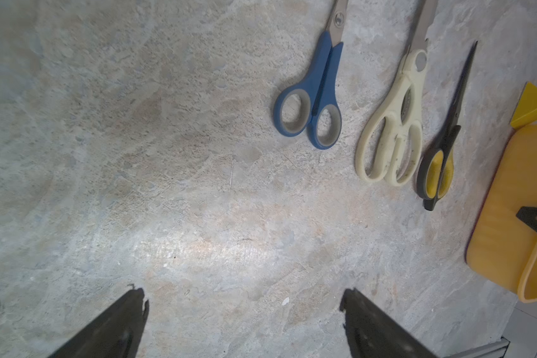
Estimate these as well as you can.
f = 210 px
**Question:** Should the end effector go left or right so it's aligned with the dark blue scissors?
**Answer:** Right, judging by the image.

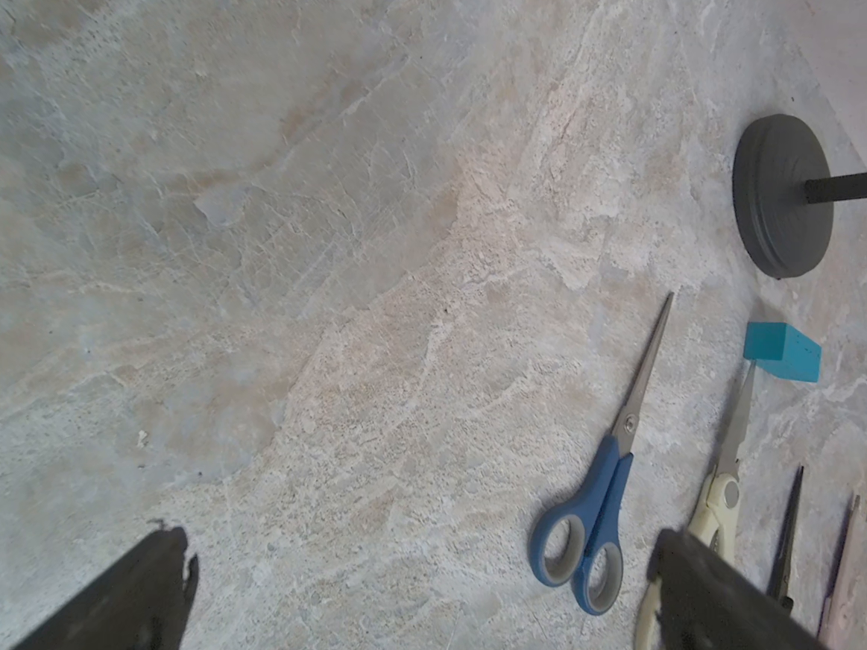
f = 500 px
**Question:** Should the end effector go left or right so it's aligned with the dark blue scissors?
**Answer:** Right, judging by the image.

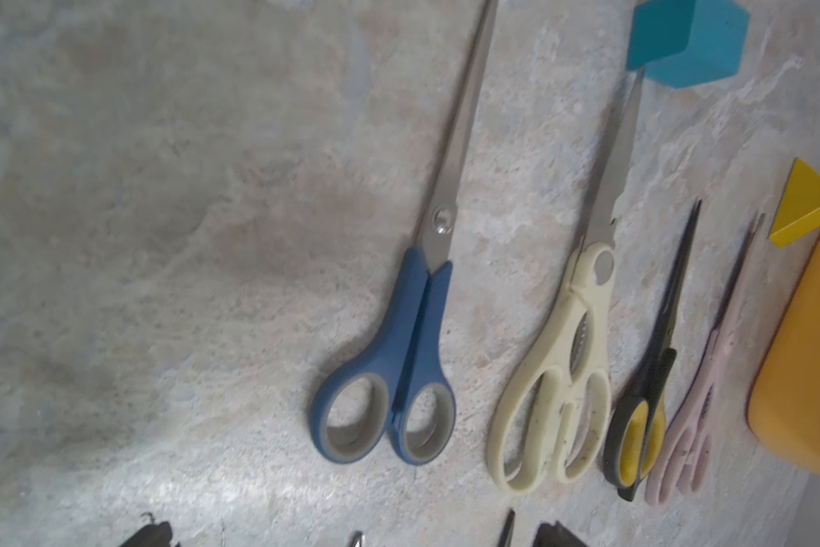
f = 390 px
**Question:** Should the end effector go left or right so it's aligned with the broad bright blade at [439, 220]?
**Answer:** Right, judging by the image.

